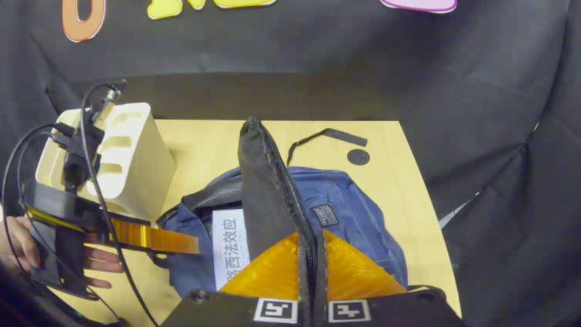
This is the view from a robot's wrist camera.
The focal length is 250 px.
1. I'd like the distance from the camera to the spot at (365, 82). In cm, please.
59.3 centimetres
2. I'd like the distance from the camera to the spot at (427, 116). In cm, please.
63.1 centimetres
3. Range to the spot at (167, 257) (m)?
0.437 metres
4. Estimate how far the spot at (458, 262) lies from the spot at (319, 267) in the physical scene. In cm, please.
108.6 centimetres
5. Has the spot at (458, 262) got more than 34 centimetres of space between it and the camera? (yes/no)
yes
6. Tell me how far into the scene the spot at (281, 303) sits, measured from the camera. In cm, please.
7.4 centimetres
